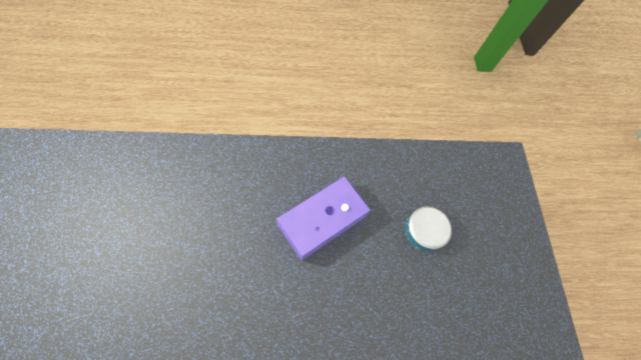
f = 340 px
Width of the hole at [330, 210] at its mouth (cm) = 1.9
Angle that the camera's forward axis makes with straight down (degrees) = 24
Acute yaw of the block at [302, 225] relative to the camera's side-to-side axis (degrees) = 35
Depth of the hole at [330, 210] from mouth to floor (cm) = 1.4
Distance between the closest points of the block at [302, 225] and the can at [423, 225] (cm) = 8.2
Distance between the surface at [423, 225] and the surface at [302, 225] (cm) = 23.5
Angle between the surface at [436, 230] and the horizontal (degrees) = 0
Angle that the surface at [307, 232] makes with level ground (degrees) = 0
